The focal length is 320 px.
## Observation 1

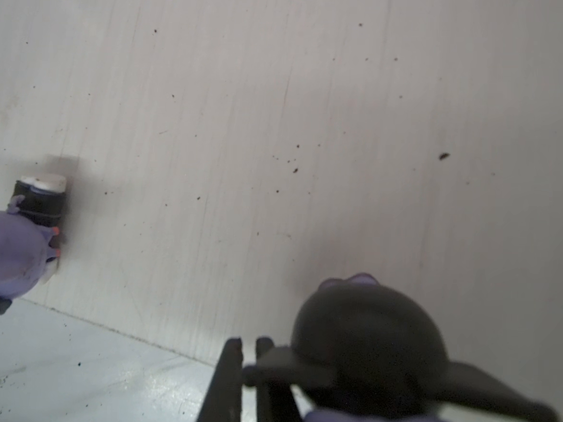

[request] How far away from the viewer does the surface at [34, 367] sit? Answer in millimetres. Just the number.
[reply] 213
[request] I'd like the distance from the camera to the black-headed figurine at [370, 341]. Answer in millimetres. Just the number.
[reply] 79
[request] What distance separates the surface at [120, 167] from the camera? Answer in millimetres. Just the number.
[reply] 138
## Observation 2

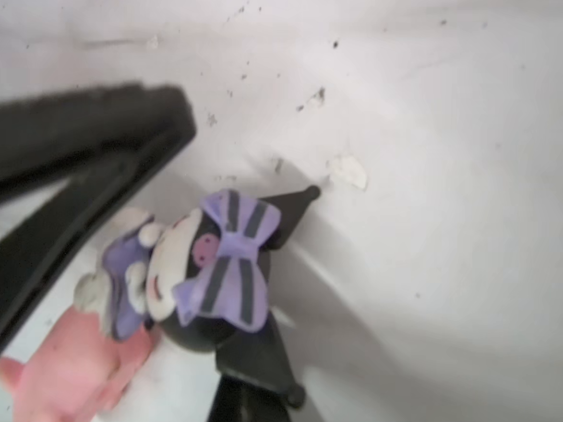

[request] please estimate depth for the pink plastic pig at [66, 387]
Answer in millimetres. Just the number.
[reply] 88
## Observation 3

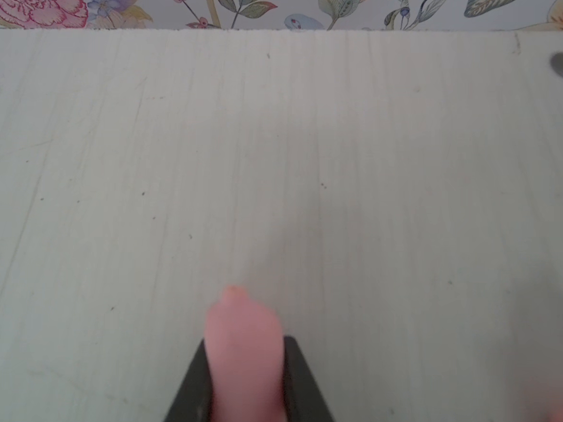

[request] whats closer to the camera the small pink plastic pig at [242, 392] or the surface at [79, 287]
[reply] small pink plastic pig at [242, 392]
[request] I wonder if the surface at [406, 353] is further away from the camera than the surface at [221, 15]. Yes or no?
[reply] No
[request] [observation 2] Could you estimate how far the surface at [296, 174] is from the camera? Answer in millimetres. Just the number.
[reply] 104
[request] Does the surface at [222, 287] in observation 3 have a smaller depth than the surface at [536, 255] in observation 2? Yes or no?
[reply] No
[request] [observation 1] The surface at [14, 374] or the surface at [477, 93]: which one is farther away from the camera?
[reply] surface at [14, 374]
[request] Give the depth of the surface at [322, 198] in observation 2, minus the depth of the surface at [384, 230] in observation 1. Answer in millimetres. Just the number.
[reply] -25
